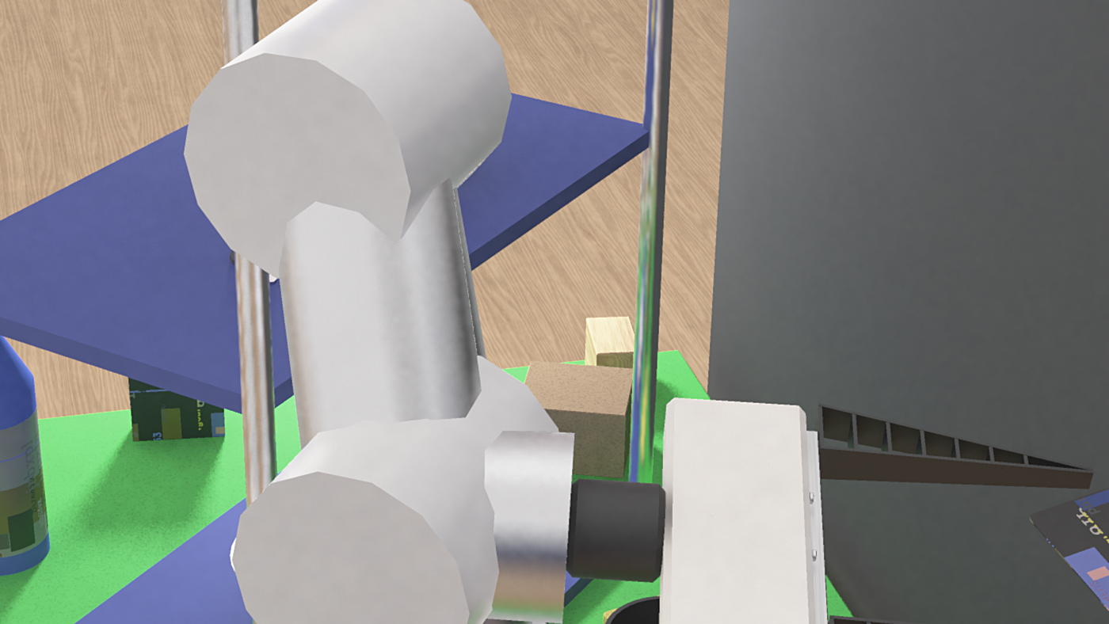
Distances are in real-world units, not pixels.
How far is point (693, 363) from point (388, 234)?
109.79 inches

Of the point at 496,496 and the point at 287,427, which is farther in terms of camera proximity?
the point at 287,427

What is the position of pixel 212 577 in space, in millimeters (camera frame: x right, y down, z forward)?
(-236, 183, 1578)

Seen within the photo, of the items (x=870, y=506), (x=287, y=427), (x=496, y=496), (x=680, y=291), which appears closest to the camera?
(x=496, y=496)

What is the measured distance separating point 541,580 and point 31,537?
74.5cm

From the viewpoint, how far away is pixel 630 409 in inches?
68.57

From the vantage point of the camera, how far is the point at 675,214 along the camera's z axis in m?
4.26

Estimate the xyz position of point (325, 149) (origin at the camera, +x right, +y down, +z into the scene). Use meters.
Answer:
(-0.096, -0.068, 0.961)

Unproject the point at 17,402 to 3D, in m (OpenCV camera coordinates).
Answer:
(-0.363, 0.061, 1.547)

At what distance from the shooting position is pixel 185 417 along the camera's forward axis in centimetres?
175.9

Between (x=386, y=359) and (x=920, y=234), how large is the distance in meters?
0.61

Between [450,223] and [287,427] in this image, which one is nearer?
[450,223]

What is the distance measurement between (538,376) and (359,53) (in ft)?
2.66

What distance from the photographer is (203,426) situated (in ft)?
5.79

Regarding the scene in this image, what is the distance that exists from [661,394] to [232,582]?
0.43 m

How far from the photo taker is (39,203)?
1384 millimetres

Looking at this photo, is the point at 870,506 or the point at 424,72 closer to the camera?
the point at 424,72

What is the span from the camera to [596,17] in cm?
521.2

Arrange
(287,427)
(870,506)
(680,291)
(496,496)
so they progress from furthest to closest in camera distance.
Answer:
(680,291) → (287,427) → (870,506) → (496,496)

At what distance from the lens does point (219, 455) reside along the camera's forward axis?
1747 mm

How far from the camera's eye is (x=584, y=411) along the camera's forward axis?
170.7 cm

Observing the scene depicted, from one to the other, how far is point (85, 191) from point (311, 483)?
53.9 centimetres

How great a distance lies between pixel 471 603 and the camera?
3.018ft
